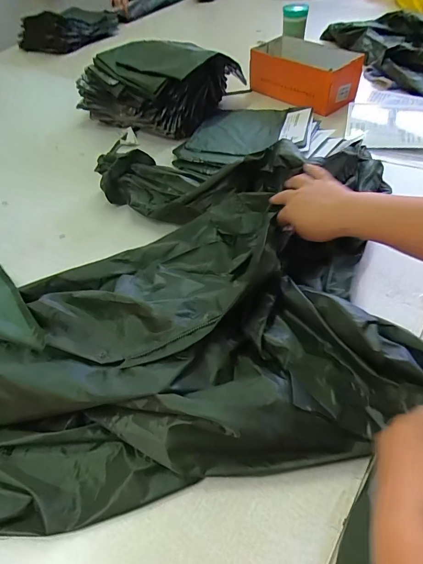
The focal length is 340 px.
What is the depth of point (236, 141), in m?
0.860
